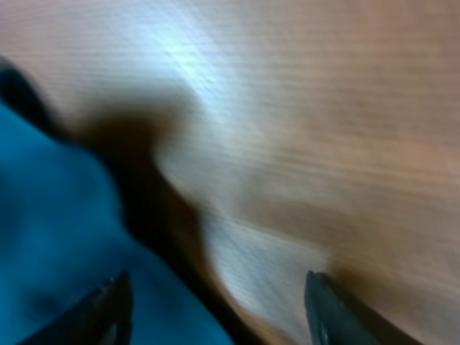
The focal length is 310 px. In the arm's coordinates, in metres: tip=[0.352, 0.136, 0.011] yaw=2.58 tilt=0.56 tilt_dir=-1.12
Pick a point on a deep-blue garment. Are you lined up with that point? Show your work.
Deep-blue garment: at (12, 231)
Where the gripper would land: (254, 259)
Gap right in the picture ≈ -0.111 m
Gap up in the picture ≈ -0.001 m
Picture right, in the arm's axes = (cos(yaw), sin(yaw)) = (cos(2.58), sin(2.58)) = (-0.846, 0.533)
Picture up, in the arm's axes = (-sin(yaw), cos(yaw)) = (-0.533, -0.846)
Move = gap right × picture right + gap up × picture up = -0.111 × (-0.846, 0.533) + (-0.001) × (-0.533, -0.846) = (0.094, -0.058) m
Goal = tip + move = (0.352, 0.136) + (0.094, -0.058) = (0.446, 0.078) m
Distance to move = √(0.094² + (-0.058)²) = 0.110 m
Lined up (within 0.02 m)? 0.110 ≥ 0.02, so no
